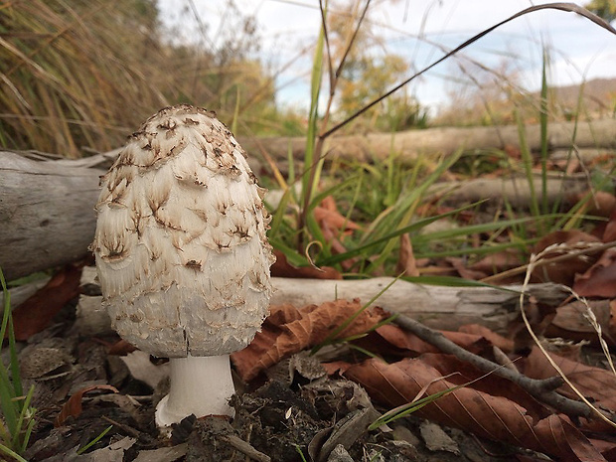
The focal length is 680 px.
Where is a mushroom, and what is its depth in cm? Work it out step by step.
Position in the image: (184, 253)
Edge pixels: (172, 107), (196, 414)
Size in the image = √((196 - 172)² + (414 - 107)²) = 308 px
Physical size ≈ 11.6 cm
Depth = focal length × physical size / size in the image = 680 × 11.6 / 308 = 25.6 cm
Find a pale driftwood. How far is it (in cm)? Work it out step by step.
Position in the image: (366, 290)
Edge pixels: (79, 302), (564, 298)
Size in the image = √((564 - 79)² + (302 - 298)²) = 485 px
Physical size ≈ 24.9 cm
Depth = focal length × physical size / size in the image = 680 × 24.9 / 485 = 34.9 cm
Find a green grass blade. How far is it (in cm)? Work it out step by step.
Position in the image: (390, 235)
Edge pixels: (319, 263), (476, 204)
Size in the image = √((476 - 319)² + (263 - 204)²) = 168 px
Physical size ≈ 8.8 cm
Depth = focal length × physical size / size in the image = 680 × 8.8 / 168 = 35.6 cm
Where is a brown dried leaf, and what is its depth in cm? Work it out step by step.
Position in the image: (299, 333)
Edge pixels: (233, 359), (381, 309)
Size in the image = √((381 - 233)² + (359 - 309)²) = 156 px
Physical size ≈ 7.0 cm
Depth = focal length × physical size / size in the image = 680 × 7.0 / 156 = 30.5 cm
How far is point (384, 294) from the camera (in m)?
0.350
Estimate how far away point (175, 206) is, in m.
0.251
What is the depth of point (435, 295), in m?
0.352
